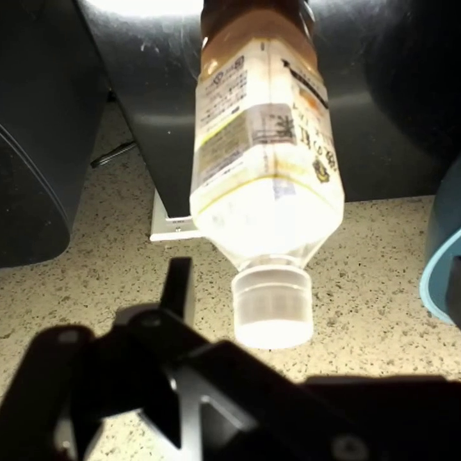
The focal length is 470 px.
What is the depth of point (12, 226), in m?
0.46
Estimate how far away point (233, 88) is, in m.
0.21
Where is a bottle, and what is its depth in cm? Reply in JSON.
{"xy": [266, 181], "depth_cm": 18.1}
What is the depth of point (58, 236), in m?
0.48
